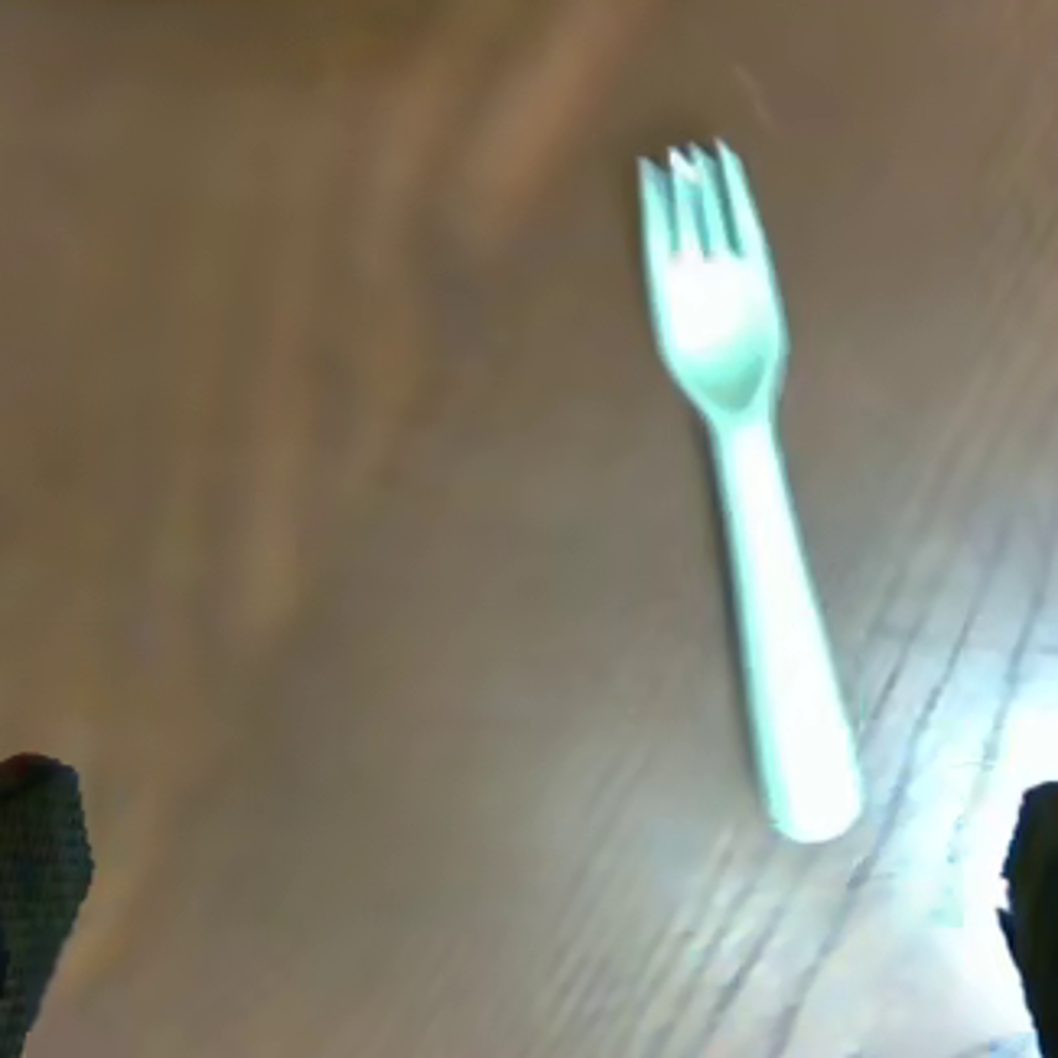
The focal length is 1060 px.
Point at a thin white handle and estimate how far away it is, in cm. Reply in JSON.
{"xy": [789, 672], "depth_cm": 24.5}
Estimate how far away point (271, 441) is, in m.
0.248
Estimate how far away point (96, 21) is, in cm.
23.3
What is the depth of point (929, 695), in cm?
24.5
